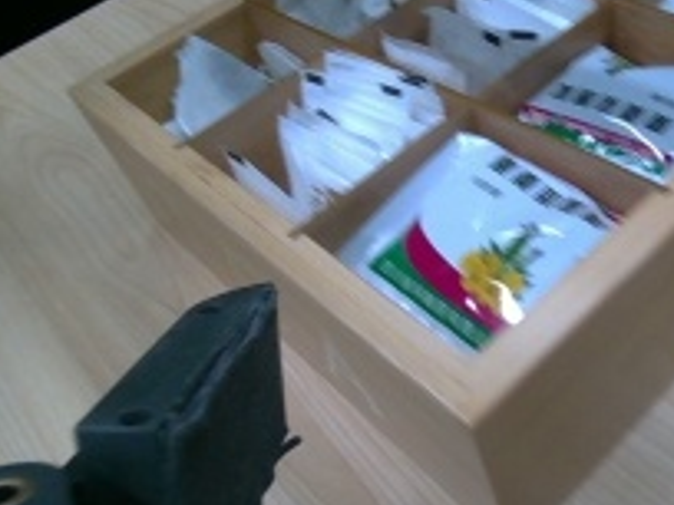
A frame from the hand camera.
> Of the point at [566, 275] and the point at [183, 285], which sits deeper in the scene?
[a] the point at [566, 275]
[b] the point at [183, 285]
[b] the point at [183, 285]
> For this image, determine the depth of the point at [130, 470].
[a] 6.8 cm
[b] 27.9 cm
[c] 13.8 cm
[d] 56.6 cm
[a] 6.8 cm
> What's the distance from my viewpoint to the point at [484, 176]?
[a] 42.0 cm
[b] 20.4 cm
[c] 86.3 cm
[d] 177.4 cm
[b] 20.4 cm
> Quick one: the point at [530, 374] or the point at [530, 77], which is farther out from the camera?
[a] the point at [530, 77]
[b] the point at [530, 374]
[a] the point at [530, 77]
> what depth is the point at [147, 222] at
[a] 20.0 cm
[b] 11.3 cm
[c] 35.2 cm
[c] 35.2 cm
